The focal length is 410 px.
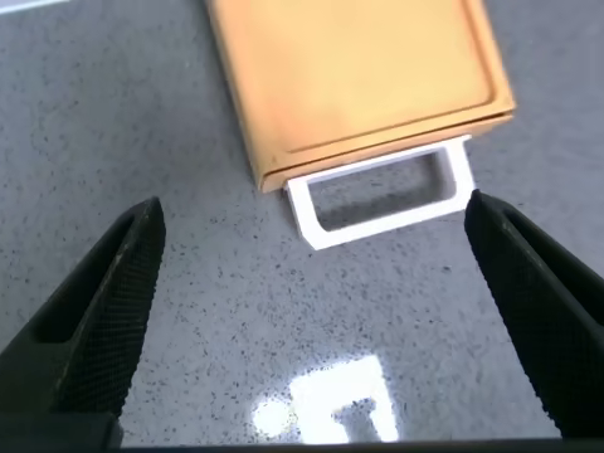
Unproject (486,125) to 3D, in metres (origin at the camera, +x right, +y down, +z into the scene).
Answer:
(0.139, -0.077, 0.312)

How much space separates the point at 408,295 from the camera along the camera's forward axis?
36.0cm

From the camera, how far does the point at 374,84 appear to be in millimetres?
295

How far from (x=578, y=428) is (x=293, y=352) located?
0.918 feet

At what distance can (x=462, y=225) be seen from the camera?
1.221ft

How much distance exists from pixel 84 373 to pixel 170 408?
11.34 inches

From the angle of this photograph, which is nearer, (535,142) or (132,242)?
(132,242)

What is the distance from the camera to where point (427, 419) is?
353mm

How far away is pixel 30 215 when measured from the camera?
1.047ft

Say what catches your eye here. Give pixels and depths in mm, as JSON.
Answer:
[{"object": "box", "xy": [355, 76], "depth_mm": 294}, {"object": "handle", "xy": [385, 195], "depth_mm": 364}]

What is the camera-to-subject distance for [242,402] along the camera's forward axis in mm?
332

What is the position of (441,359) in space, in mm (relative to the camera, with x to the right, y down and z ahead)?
(121, 116, 359)

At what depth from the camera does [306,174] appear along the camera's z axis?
297 mm

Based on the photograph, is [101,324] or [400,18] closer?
[101,324]

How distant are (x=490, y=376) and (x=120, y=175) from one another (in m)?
0.364

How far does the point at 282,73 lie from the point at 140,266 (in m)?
0.223

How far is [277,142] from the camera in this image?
0.277m

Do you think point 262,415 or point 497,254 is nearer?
point 497,254
